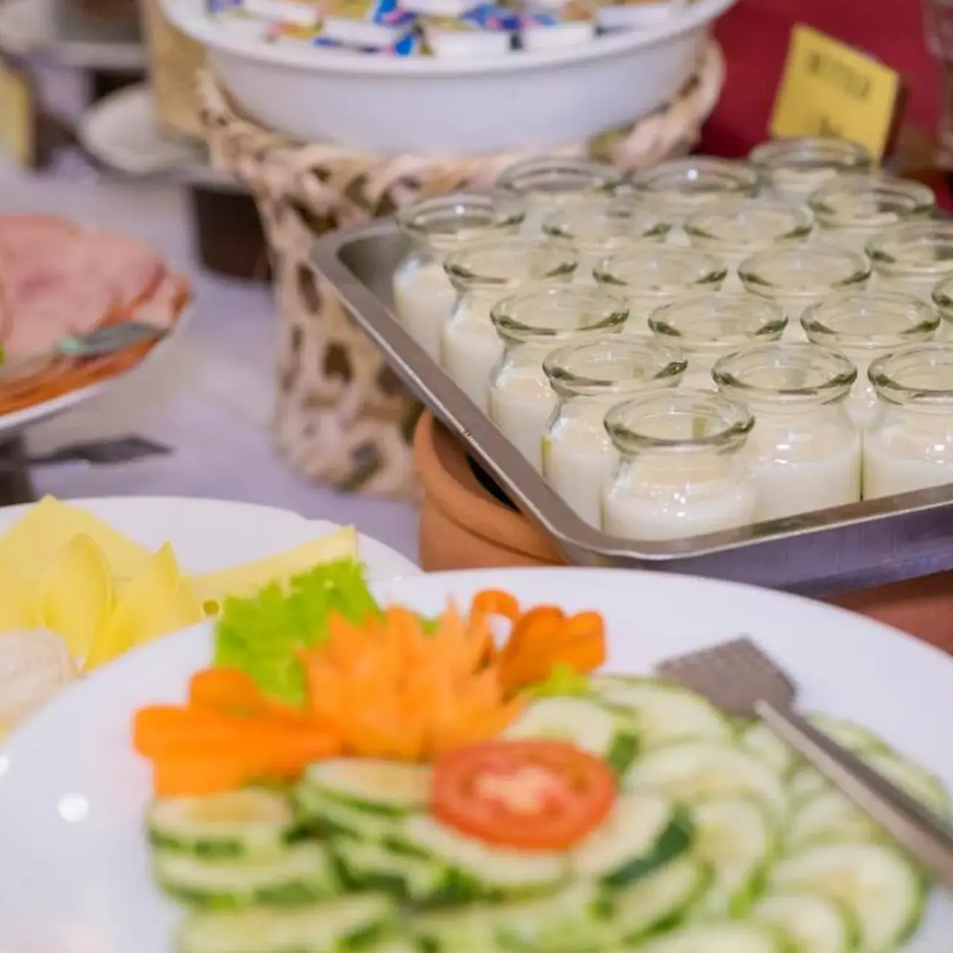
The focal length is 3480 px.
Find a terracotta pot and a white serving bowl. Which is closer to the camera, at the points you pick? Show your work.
Terracotta pot: pixel (524, 543), depth ≈ 153.8 cm
White serving bowl: pixel (456, 85), depth ≈ 177.8 cm
Comparison: 153.8 < 177.8
Closer to the camera: terracotta pot
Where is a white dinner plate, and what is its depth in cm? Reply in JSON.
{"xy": [127, 515], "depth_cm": 159.9}
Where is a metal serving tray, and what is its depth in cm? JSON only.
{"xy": [737, 550], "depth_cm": 143.2}
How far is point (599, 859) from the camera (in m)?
1.24
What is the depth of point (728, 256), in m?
1.70
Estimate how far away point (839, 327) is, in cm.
159.2
